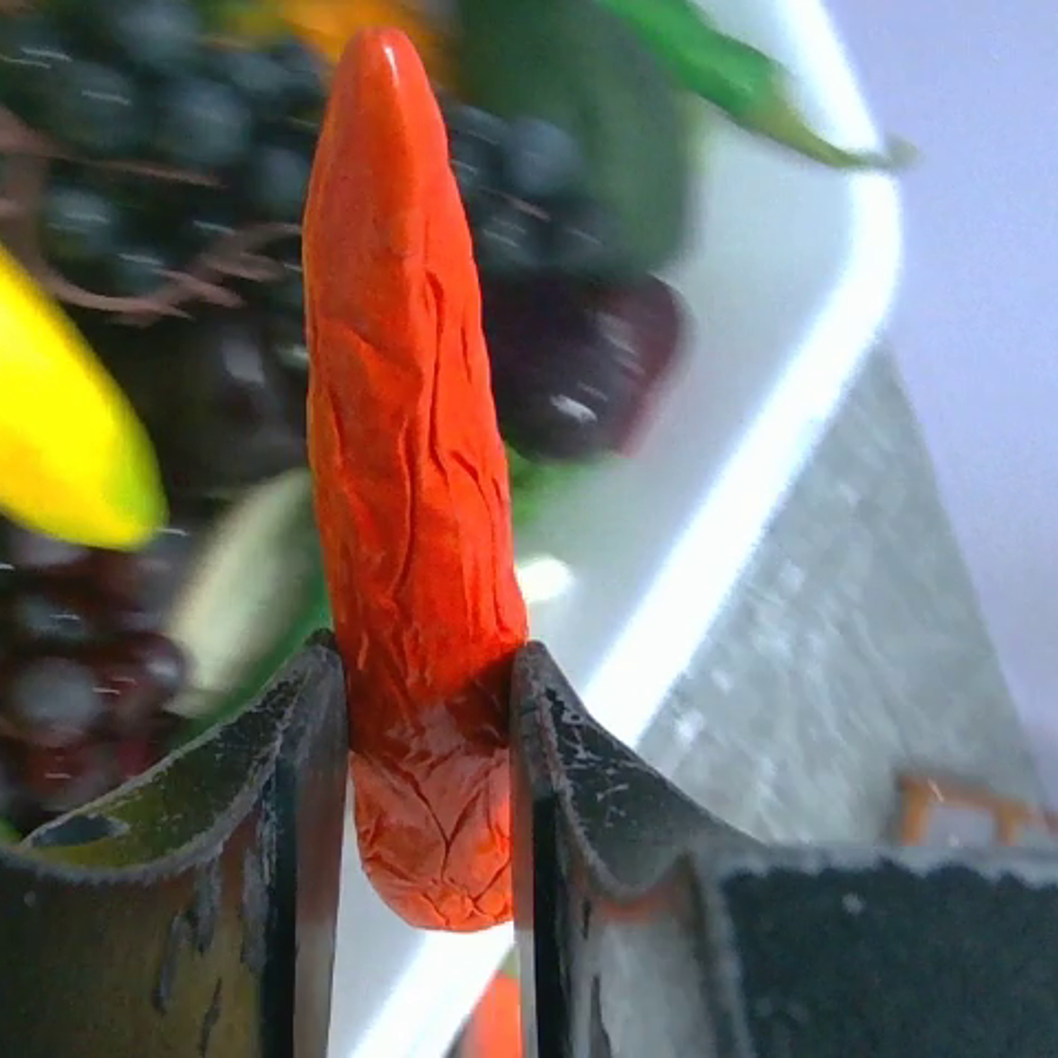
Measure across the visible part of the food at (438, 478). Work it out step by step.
Physical size ≈ 2.4 cm
Endpoints: (316, 493), (508, 470)
Size in the image = sqrt((508 - 316)^2 + (493 - 470)^2) = 193 px
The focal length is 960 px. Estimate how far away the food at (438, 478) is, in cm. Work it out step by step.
Depth = focal length * physical size / size in the image = 960 * 2.4 / 193 = 11.9 cm
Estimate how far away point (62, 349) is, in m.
0.186
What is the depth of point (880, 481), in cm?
62.8
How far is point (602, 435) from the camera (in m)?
0.265
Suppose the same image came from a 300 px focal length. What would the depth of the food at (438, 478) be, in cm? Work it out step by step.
Depth = focal length * physical size / size in the image = 300 * 2.4 / 193 = 3.7 cm
